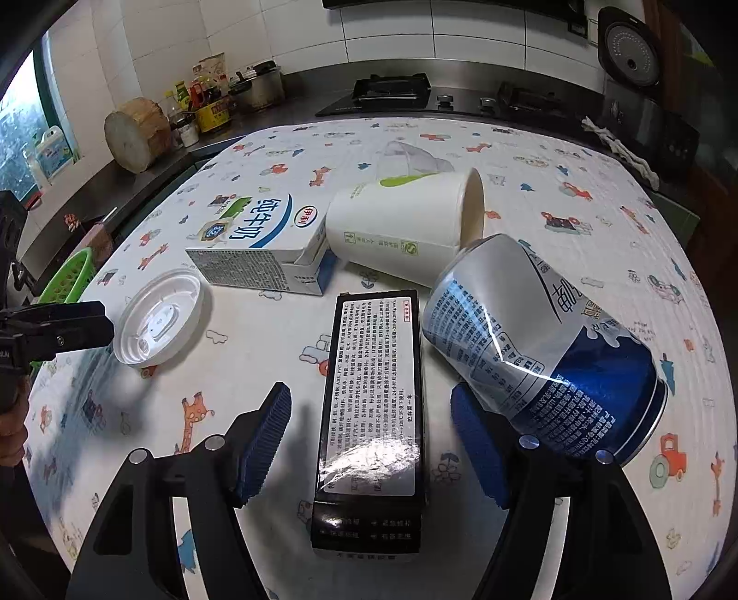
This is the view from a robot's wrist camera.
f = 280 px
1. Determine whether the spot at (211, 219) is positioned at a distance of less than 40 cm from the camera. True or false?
true
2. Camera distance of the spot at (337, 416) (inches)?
Maybe 4.6 in.
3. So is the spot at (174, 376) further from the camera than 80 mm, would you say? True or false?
true
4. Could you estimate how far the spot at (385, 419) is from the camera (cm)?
11.2 cm.
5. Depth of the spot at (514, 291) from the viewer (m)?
Maybe 0.098 m.
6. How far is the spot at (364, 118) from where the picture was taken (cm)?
45.3 cm from the camera.
